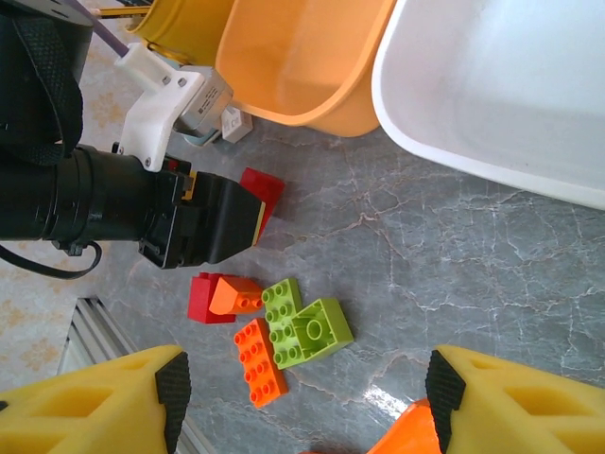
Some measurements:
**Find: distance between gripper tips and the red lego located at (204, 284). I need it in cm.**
The red lego located at (204, 284) sits 25.2 centimeters from the gripper's fingertips.

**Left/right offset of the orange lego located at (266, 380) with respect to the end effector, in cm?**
The arm's lateral step to align the jaws with the orange lego located at (266, 380) is 3.2 centimeters left.

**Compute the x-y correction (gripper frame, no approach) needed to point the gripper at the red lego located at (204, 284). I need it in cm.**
To center the red lego located at (204, 284) on the tool axis, the gripper moves 9.1 centimeters left and 11.9 centimeters down.

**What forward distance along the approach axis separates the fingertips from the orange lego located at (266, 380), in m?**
For the fingertips to be even with the orange lego located at (266, 380), the arm must advance 0.138 meters.

